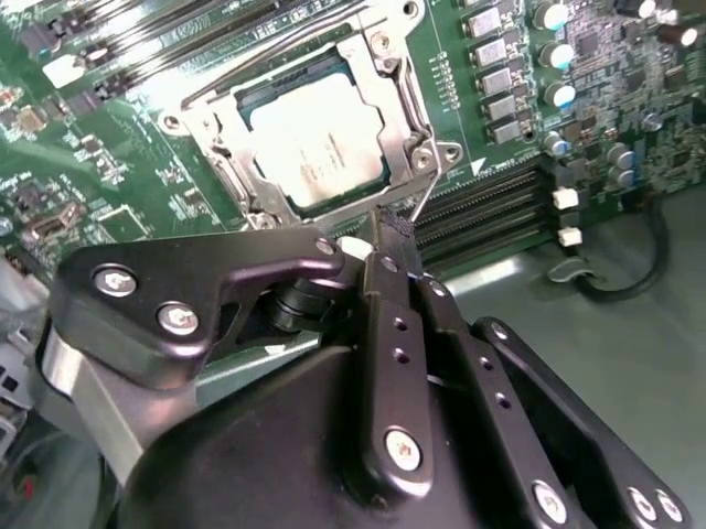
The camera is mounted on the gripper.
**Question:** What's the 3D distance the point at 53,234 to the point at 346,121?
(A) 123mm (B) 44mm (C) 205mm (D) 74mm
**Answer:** (A)

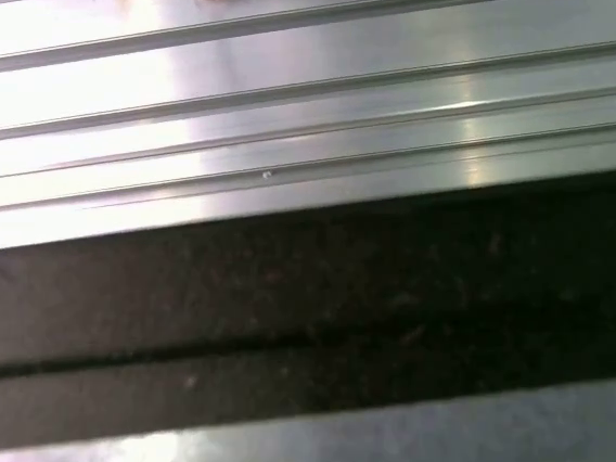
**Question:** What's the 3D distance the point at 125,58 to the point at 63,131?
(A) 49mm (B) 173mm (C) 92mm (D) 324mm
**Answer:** (A)

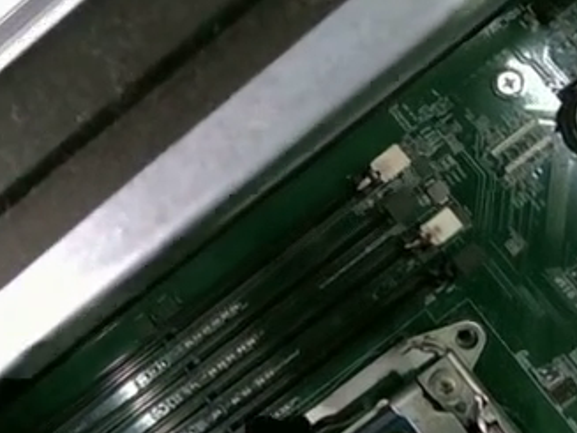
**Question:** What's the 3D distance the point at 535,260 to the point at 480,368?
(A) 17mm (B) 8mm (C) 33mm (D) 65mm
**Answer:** (C)

